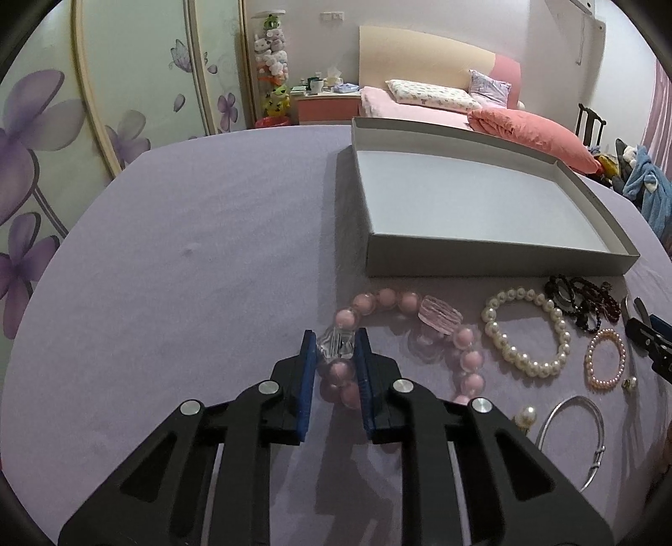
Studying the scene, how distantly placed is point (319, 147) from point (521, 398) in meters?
0.302

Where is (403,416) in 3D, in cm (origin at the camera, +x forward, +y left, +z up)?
(6.6, -2.0, -4.2)

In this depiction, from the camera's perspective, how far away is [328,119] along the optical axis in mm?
1633

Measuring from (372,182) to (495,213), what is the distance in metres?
0.119

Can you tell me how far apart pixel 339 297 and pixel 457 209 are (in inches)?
5.30

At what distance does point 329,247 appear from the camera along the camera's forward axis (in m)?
0.174

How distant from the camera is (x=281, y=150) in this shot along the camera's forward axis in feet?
0.899

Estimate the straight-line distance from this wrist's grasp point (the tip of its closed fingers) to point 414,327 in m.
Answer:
0.044

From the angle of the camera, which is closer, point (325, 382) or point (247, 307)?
point (325, 382)

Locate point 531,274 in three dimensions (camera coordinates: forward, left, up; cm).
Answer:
(15.1, -14.4, -0.1)

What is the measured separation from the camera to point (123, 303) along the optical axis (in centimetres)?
14.4

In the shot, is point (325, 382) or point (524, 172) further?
point (524, 172)

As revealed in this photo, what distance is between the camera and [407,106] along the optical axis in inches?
53.46

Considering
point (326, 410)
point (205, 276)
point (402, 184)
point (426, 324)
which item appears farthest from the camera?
point (402, 184)

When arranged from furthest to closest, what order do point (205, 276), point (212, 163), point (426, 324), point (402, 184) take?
1. point (212, 163)
2. point (402, 184)
3. point (205, 276)
4. point (426, 324)

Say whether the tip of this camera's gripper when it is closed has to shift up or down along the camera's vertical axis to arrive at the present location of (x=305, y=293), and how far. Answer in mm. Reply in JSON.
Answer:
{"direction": "up", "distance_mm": 23}

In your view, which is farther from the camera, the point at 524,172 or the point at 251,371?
the point at 524,172

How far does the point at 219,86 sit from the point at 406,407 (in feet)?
5.761

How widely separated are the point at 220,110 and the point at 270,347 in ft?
5.426

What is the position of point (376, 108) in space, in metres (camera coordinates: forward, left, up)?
(1.294, -0.240, 0.969)

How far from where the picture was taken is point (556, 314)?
0.130 m

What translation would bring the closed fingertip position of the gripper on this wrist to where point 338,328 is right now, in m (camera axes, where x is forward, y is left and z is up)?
(0.003, -0.002, 0.006)

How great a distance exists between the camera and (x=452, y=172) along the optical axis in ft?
0.802

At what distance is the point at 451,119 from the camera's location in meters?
1.252

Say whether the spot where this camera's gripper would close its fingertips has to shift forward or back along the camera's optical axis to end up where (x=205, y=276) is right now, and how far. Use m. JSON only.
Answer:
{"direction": "forward", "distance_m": 0.029}

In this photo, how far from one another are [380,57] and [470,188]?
1.975m

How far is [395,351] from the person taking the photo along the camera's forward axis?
128mm
